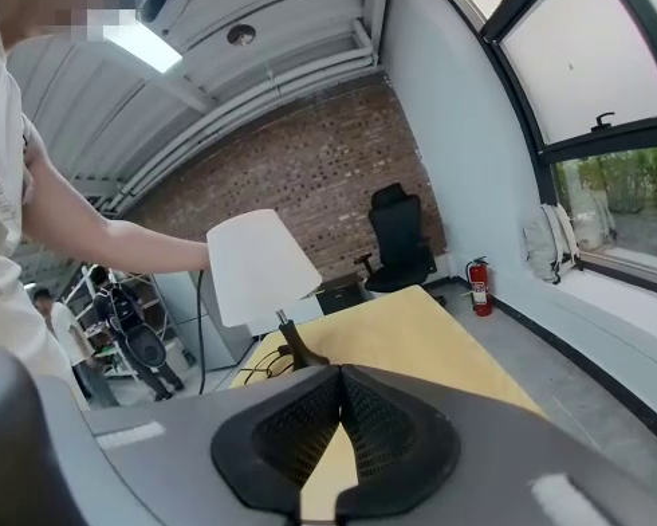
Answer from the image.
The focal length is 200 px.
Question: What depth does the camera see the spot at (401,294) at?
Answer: About 2.1 ft from the camera.

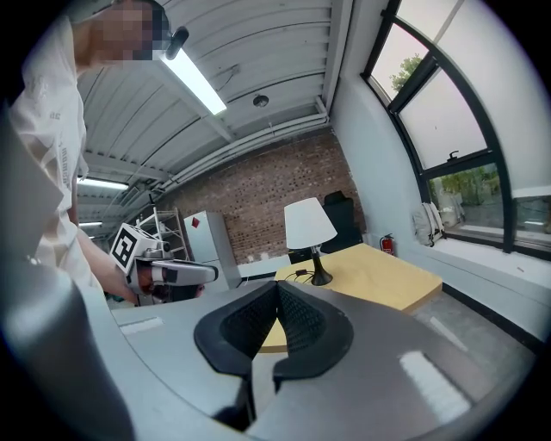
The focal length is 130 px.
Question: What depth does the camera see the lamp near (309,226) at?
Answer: About 1.5 ft from the camera.

